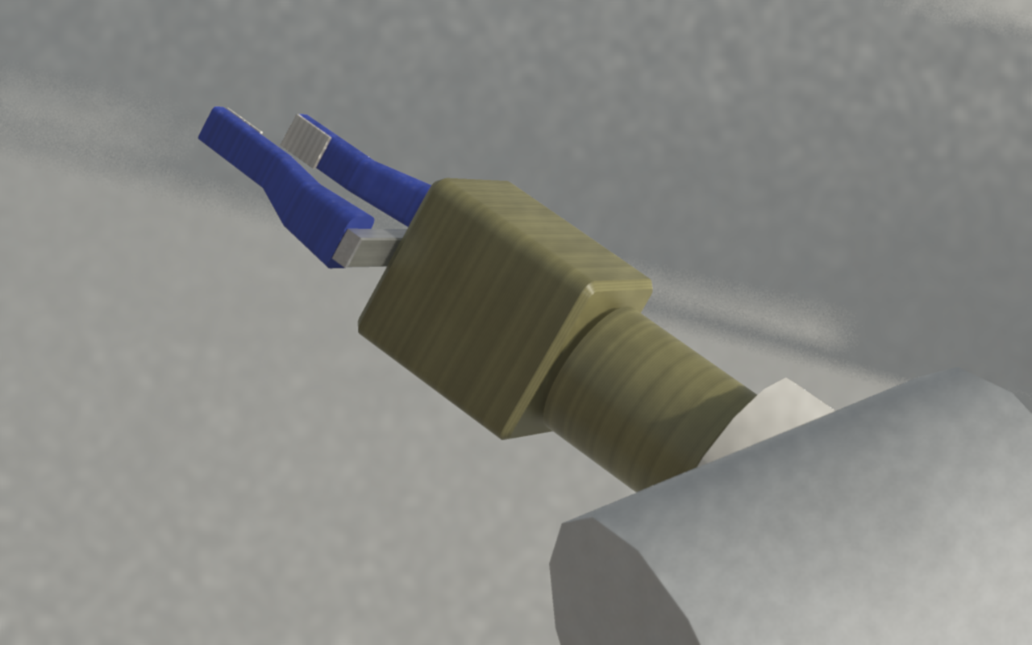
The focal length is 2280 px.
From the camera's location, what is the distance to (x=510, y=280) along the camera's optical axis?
25.78 inches

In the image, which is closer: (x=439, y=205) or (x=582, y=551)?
(x=582, y=551)

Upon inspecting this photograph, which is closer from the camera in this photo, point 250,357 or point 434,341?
point 434,341

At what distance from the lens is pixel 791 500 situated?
0.437 metres

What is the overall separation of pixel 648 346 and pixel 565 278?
0.101ft

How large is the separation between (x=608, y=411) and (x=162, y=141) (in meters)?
0.607

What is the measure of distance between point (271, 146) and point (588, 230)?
1.590ft

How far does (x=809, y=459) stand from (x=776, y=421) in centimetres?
17.9

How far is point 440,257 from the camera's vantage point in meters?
0.665

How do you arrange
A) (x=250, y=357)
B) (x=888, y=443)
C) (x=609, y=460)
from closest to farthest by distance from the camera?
(x=888, y=443), (x=609, y=460), (x=250, y=357)

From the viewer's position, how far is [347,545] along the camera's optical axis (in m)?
1.012

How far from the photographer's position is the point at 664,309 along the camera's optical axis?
44.10 inches

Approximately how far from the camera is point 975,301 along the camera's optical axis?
112.8cm

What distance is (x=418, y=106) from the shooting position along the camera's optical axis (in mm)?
1225

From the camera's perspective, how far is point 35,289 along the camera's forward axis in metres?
1.121

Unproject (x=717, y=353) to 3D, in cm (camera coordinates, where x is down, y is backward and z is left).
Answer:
(1.5, -109.9, -9.7)

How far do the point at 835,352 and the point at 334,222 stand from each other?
1.617 ft

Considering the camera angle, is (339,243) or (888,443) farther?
(339,243)

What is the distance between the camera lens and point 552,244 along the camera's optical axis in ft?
2.169

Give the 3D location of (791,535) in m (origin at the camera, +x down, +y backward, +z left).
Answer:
(0.040, -0.431, -0.052)

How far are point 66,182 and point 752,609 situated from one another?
32.10 inches

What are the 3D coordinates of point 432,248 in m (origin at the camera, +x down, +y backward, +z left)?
(-0.022, -0.666, 0.024)

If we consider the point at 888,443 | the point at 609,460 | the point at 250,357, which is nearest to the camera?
the point at 888,443
